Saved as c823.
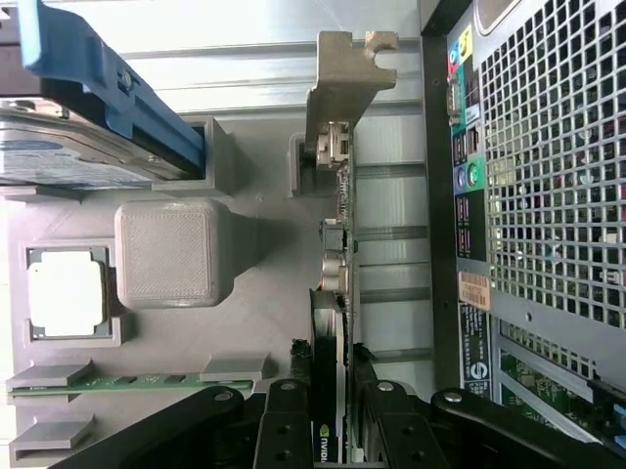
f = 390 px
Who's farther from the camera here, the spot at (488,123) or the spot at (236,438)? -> the spot at (488,123)
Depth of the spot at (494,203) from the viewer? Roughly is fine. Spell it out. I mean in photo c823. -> one hundred eighty-four millimetres
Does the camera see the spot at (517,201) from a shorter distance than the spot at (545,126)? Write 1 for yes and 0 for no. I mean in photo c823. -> 0
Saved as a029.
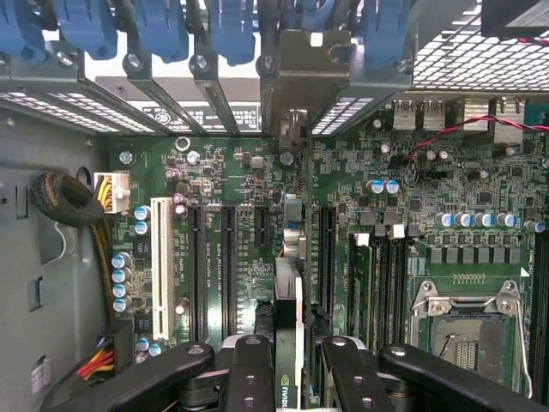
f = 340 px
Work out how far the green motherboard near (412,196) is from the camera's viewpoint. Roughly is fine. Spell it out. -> two hundred sixteen millimetres
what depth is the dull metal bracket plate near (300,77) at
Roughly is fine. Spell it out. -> one hundred four millimetres
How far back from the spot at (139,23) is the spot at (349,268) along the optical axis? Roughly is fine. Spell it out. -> one hundred thirty-one millimetres
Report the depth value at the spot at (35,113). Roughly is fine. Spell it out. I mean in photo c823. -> ninety-seven millimetres
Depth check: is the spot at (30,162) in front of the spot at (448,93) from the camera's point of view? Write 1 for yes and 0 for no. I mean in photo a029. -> 1
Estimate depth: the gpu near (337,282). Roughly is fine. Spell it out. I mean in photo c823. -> one hundred fifty-four millimetres
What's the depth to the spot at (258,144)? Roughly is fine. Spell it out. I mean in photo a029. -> two hundred twelve millimetres
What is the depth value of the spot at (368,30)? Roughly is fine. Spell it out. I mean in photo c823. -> two hundred forty-five millimetres
